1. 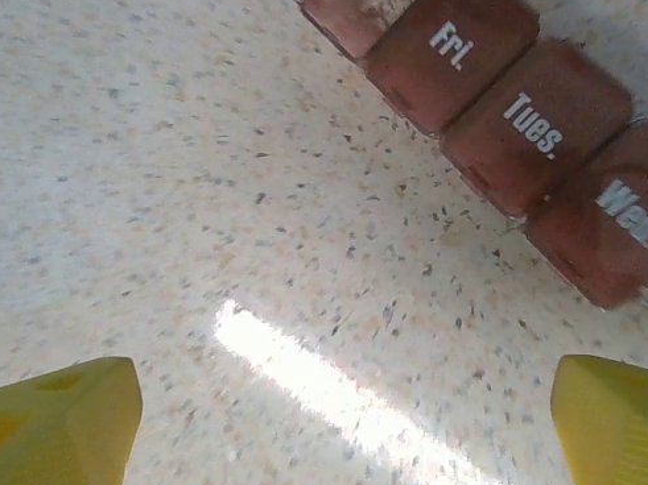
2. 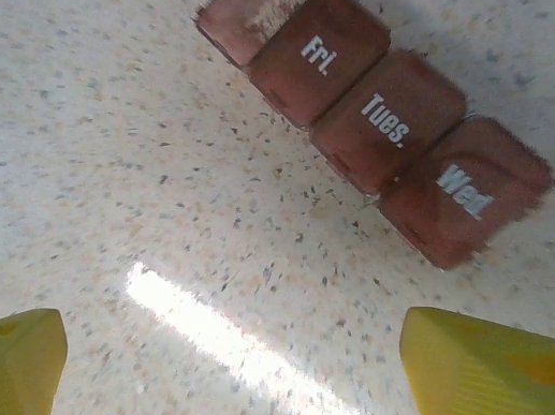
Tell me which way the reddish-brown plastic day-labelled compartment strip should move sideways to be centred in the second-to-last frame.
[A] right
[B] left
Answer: [B]
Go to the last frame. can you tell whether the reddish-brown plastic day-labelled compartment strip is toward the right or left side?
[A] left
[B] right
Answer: [B]
